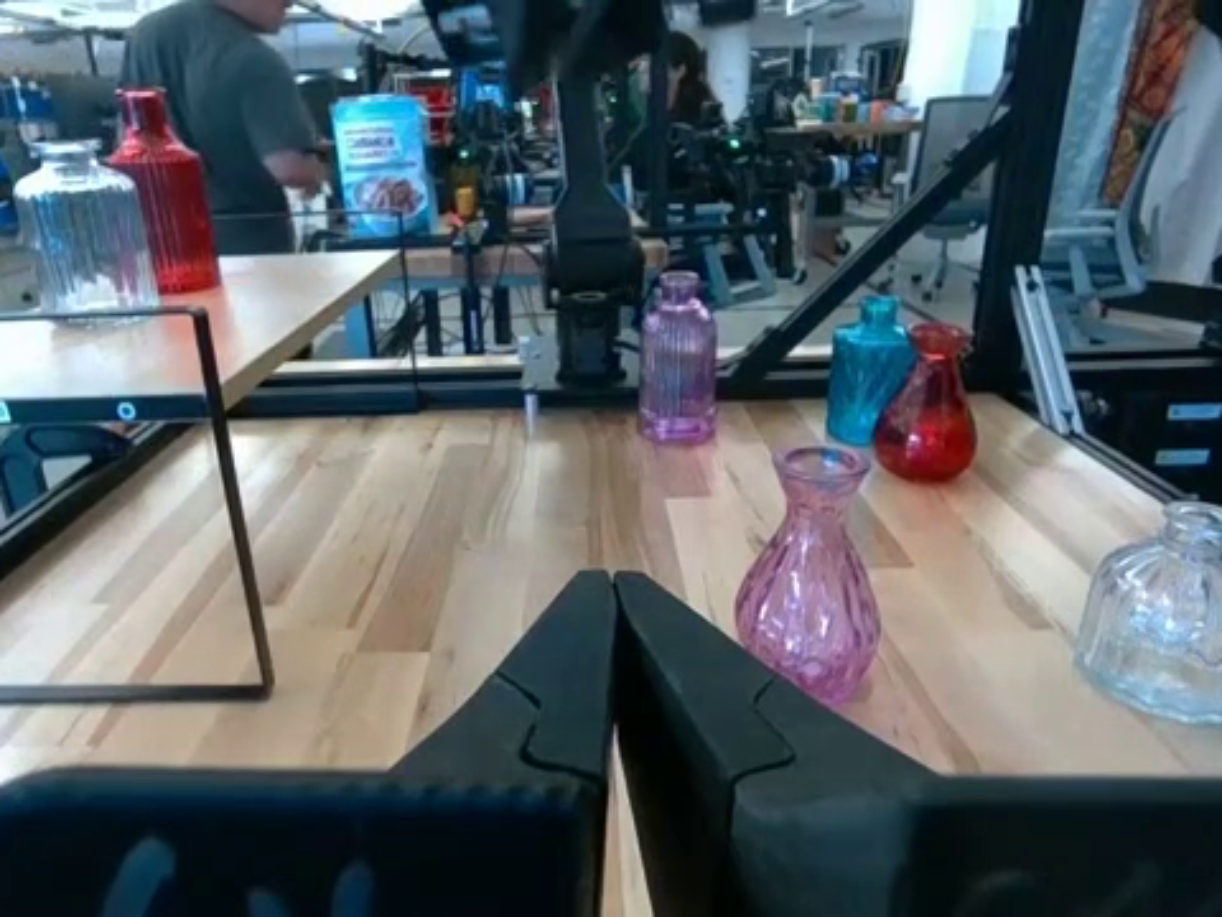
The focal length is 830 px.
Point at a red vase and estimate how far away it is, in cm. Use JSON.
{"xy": [927, 424], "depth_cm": 56.3}
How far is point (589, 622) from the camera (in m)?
0.086
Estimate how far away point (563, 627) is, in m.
0.085
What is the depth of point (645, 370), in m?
0.671
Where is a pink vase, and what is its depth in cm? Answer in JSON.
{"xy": [808, 612], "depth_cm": 34.0}
